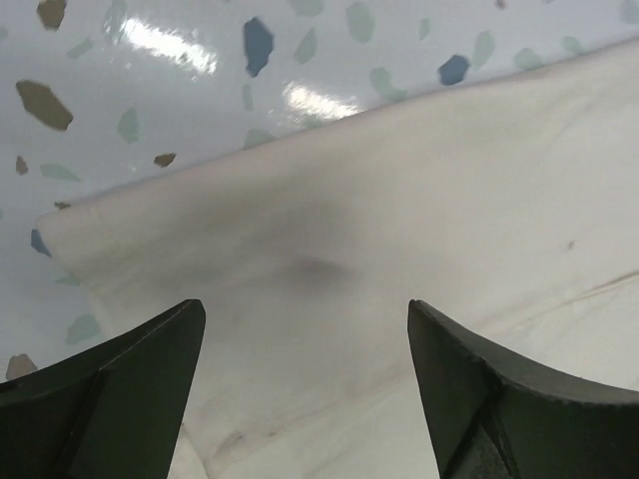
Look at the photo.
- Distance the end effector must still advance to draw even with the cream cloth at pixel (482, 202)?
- 6.6 centimeters
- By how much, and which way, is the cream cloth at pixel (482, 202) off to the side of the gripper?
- Right: 8.9 centimeters
